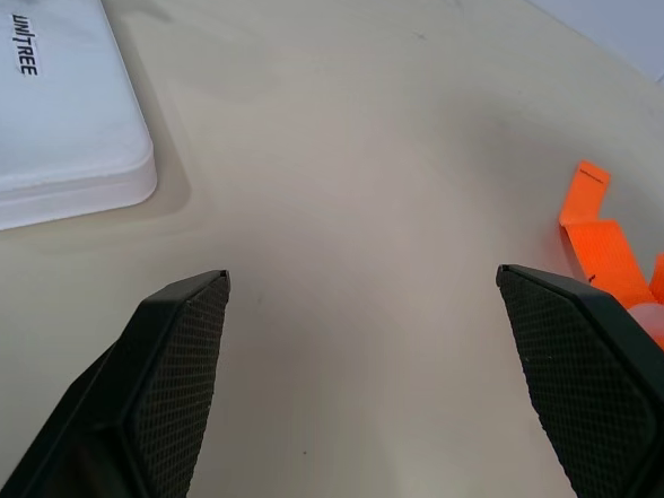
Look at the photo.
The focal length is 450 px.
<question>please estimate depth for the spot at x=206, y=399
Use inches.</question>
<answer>Roughly 3.3 inches from the viewpoint.</answer>
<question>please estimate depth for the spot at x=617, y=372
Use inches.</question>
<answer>Roughly 2.4 inches from the viewpoint.</answer>
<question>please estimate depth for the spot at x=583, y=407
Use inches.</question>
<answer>Roughly 2.7 inches from the viewpoint.</answer>
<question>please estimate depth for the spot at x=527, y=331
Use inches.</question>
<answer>Roughly 3.6 inches from the viewpoint.</answer>
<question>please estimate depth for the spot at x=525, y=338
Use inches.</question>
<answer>Roughly 3.6 inches from the viewpoint.</answer>
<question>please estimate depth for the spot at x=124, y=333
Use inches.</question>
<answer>Roughly 2.7 inches from the viewpoint.</answer>
